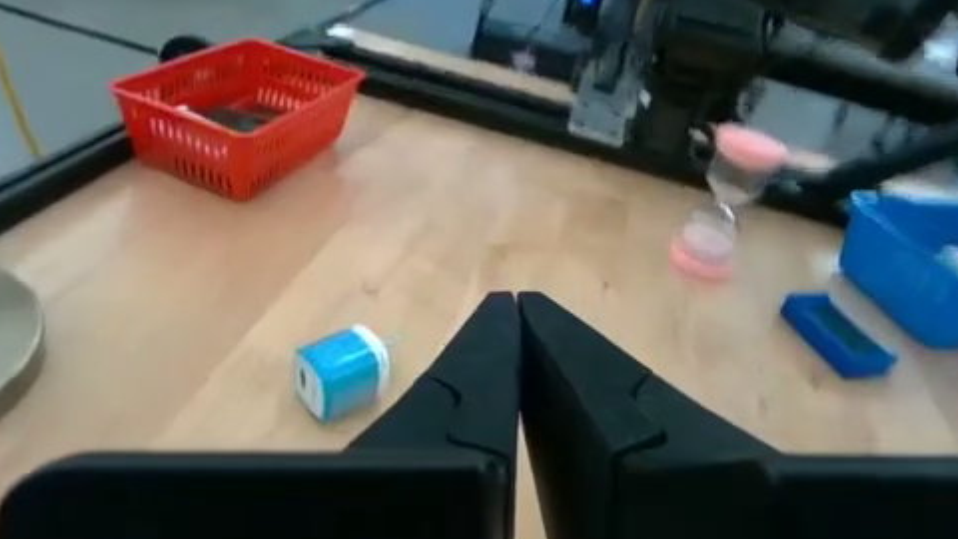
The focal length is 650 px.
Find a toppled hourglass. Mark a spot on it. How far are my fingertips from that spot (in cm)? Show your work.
Where the fingertips would meet: pixel (510, 313), depth: about 11.0 cm
Toppled hourglass: pixel (749, 160), depth: about 40.3 cm
Ahead = object depth - fingertip depth = 40.3 - 11.0 = 29.3 cm
Right of the fingertips: about 17.7 cm
Down from the fingertips: about -4.4 cm
Distance = sqrt(ahead^2 + right^2 + down^2) = sqrt(29.3^2 + 17.7^2 + (-4.4)^2) = 34.5 cm
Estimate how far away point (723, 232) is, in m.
0.440
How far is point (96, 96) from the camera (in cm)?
224.2
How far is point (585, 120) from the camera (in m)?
0.596
